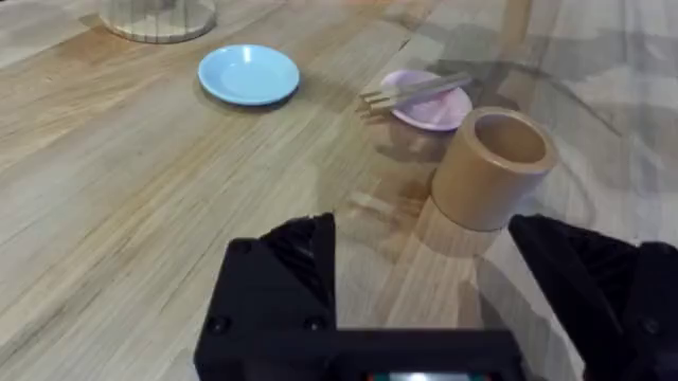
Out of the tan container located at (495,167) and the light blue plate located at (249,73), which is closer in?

tan container

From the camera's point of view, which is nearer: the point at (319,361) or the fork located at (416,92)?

point at (319,361)

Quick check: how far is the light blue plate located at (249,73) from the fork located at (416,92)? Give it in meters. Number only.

0.140

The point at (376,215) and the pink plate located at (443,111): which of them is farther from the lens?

pink plate located at (443,111)

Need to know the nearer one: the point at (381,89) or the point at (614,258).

point at (614,258)

